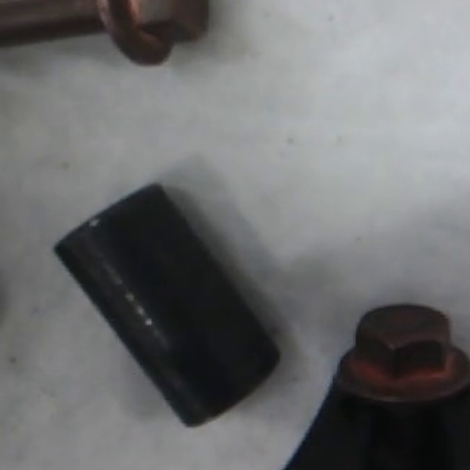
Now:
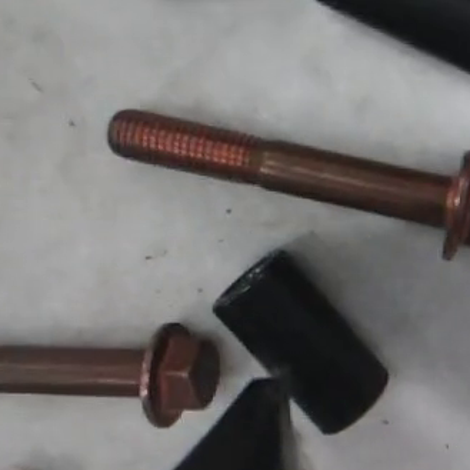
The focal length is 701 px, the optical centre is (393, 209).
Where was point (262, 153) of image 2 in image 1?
out of view
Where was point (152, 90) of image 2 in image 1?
out of view
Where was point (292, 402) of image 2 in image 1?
on the gripper
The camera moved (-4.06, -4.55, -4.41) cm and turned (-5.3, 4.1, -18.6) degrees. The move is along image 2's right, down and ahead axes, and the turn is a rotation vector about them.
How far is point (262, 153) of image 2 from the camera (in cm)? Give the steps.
Same point in image 1: out of view, so can't triangulate
Depth: about 13.4 cm
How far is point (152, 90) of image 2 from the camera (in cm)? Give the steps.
Same point in image 1: out of view, so can't triangulate
Depth: about 14.1 cm
